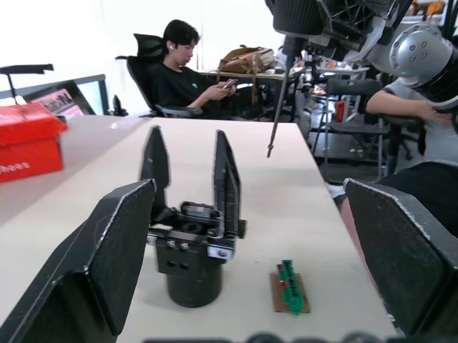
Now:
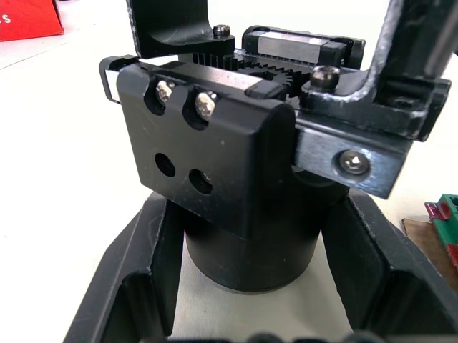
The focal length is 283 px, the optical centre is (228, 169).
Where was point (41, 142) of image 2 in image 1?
hidden
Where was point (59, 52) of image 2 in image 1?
[63, 189]
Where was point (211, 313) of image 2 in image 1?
[177, 324]
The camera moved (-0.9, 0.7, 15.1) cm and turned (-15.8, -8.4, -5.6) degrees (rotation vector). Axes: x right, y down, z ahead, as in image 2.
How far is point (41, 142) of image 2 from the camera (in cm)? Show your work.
Match in image 1: hidden, so can't triangulate
Depth by eye ~ 15.5 cm
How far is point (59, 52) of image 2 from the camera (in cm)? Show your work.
Match in image 1: (63, 189)
Lens distortion: small
Without the rotation = (63, 189) rotated by (15.8, 8.4, 5.6) degrees = (114, 98)
Shift in x = 114 - 59 = 55 px
Pixels from centre = 114 - 228 = -114 px
Depth = (focal length * move right - pixels from centre * move ahead) / shift = (283 * (-0.9) - (-114) * 15.1) / 55 = (-254.7 - (-1721.4)) / 55 = 1466.7 / 55 = 26.7 cm
